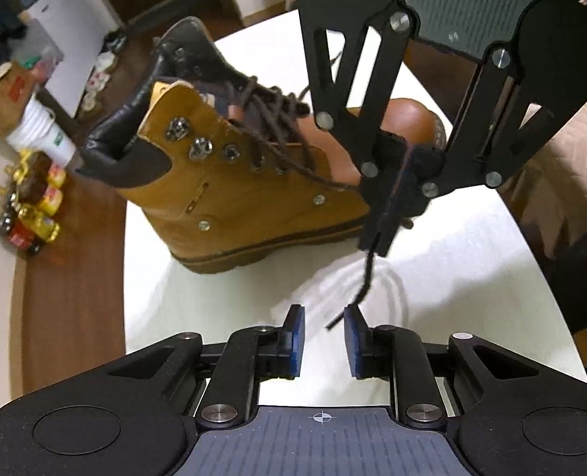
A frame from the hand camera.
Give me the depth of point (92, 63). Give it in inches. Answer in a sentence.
Point (92, 63) is at a depth of 92.9 inches.

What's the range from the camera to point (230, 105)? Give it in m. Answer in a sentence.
The camera is separated from point (230, 105) by 0.239 metres.

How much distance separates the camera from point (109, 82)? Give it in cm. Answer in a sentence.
From the lens, point (109, 82) is about 231.6 centimetres away.

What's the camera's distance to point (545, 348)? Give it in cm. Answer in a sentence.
Seen from the camera, point (545, 348) lies at a depth of 20.0 centimetres.

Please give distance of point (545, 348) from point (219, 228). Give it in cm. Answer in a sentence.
Measured in 3D, the distance from point (545, 348) to point (219, 228) is 26.2 centimetres.

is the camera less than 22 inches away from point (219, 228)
yes

